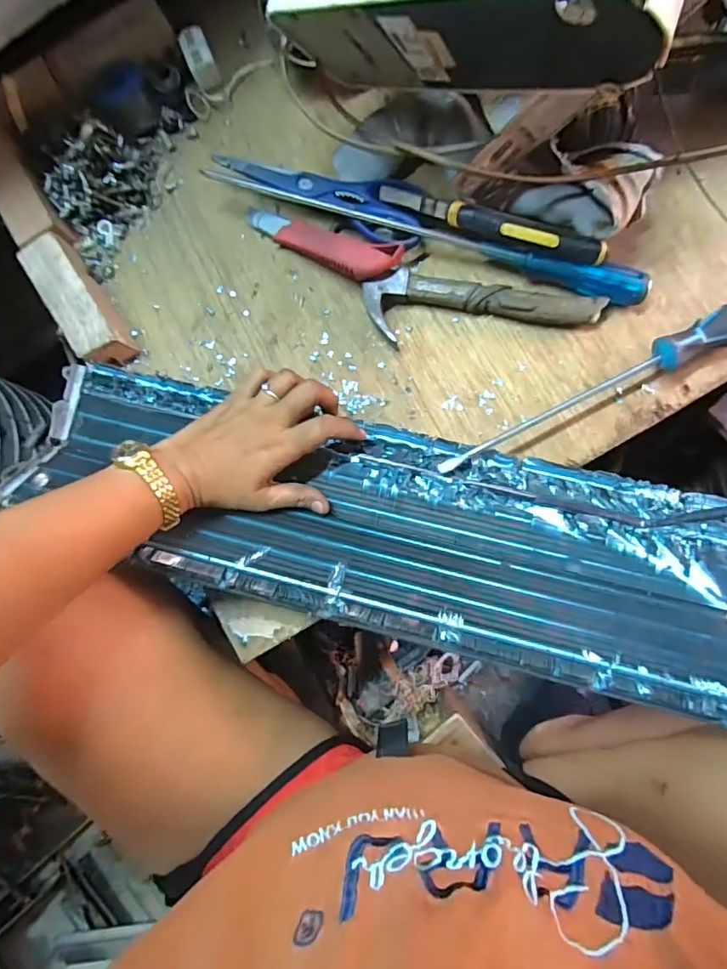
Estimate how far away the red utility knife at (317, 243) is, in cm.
45.0
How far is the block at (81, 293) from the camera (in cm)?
46.1
